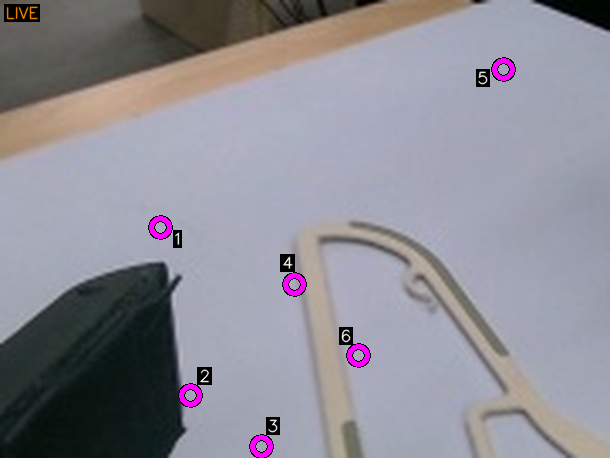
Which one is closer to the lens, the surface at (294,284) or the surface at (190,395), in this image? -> surface at (190,395)
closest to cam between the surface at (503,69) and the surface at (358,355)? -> surface at (358,355)
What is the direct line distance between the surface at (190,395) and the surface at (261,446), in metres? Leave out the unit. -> 0.041
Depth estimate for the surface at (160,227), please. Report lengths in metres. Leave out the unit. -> 0.412
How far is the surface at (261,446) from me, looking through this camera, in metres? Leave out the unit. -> 0.294
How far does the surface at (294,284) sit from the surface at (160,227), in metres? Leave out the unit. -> 0.088
